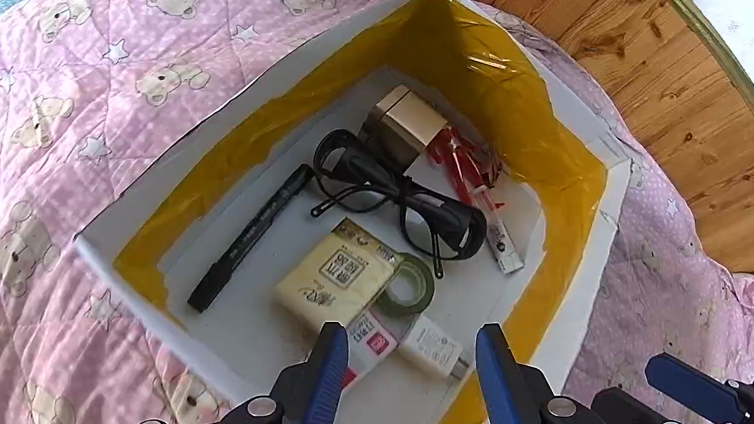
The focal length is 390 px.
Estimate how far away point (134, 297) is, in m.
0.13
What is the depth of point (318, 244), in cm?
25.9
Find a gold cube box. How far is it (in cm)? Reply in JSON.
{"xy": [411, 121], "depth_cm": 29.4}
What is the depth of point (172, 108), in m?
0.25
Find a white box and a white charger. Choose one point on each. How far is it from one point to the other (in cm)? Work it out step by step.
White box: pixel (584, 310), depth ≈ 20.6 cm
White charger: pixel (433, 355), depth ≈ 26.6 cm
Gap across the image ≈ 9.4 cm
Depth gap = 26.6 - 20.6 = 6.0 cm
Total distance = √(gap across the image² + depth gap²) = √(9.4² + 6.0²) = 11.2 cm
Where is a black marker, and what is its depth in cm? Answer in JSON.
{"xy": [251, 238], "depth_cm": 25.4}
